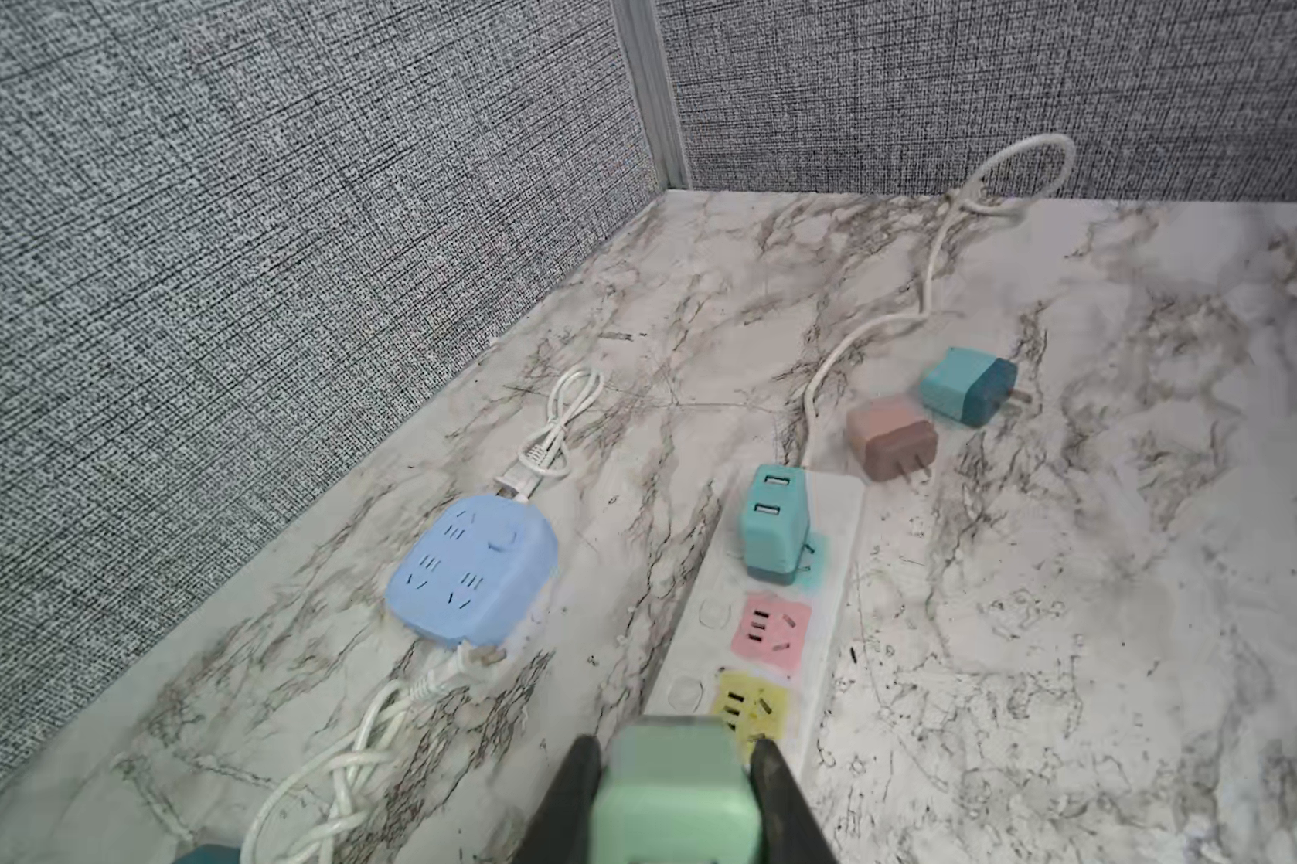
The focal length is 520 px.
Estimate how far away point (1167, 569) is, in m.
0.256
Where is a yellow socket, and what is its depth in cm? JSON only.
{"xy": [754, 705], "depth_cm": 23.3}
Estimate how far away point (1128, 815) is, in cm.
20.4
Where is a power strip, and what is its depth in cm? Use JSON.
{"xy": [838, 558], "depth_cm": 27.1}
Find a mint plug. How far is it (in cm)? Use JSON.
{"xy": [670, 831], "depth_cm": 7.0}
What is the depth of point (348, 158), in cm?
46.2
